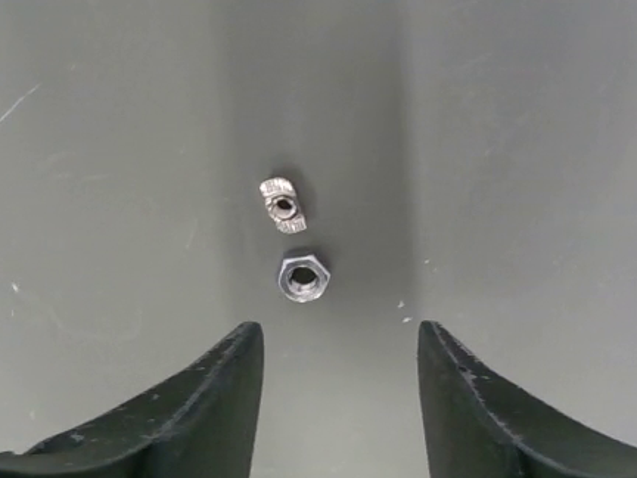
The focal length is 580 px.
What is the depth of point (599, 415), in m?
0.183
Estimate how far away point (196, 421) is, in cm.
8.3
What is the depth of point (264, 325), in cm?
16.8
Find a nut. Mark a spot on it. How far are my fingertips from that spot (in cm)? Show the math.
Where the fingertips would meet: at (339, 334), depth ≈ 14.9 cm
Nut: at (303, 273), depth ≈ 16.1 cm
Forward = object depth − fingertip depth = 16.1 − 14.9 = 1.2 cm
Right of the fingertips ≈ -1.0 cm
Down from the fingertips ≈ -1.5 cm
Total distance = √(forward² + right² + down²) = √(1.2² + (-1.0)² + (-1.5)²) = 2.2 cm
